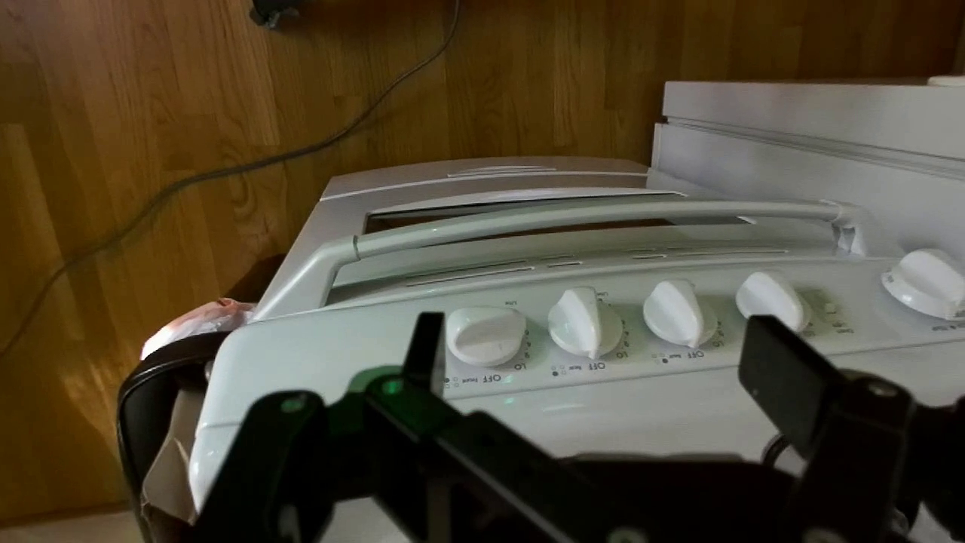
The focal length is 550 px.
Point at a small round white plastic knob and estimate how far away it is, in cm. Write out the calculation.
Location: (923, 280)
Edges: (923, 250), (923, 313)
Size in pixels = 313 - 250 = 63 px
True size ≈ 4.9 cm
Distance from the camera = focal length * true size / size in pixels = 550 * 4.9 / 63 = 42.8 cm
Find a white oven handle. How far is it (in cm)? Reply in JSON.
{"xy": [303, 295], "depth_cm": 43.3}
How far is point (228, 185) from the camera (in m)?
1.153
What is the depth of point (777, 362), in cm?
14.0
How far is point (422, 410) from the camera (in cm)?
10.6
